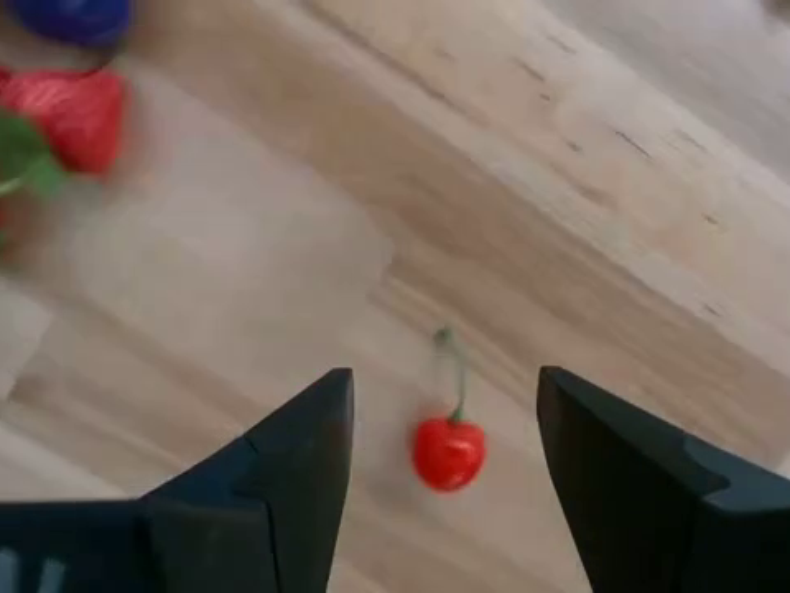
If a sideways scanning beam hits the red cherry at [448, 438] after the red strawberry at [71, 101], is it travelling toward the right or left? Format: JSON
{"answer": "right"}
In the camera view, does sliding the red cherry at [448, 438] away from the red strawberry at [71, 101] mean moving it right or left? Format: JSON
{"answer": "right"}
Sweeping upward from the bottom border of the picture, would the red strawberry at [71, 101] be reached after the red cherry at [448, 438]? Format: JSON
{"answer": "yes"}
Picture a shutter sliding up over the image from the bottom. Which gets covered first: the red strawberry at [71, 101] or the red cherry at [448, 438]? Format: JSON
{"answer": "the red cherry"}
